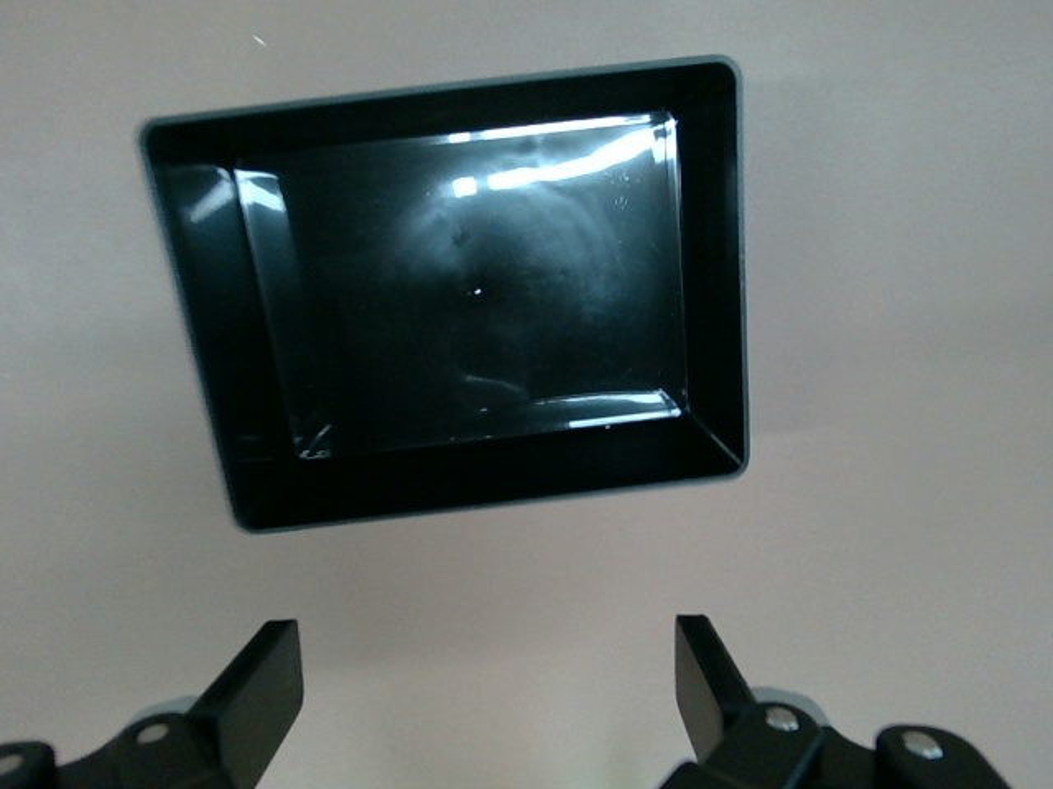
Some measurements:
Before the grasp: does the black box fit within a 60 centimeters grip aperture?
Yes
